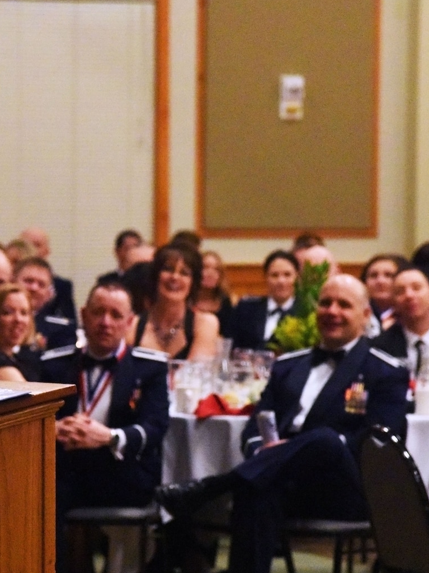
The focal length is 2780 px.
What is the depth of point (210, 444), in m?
11.008
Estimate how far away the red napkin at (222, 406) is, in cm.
1106.2
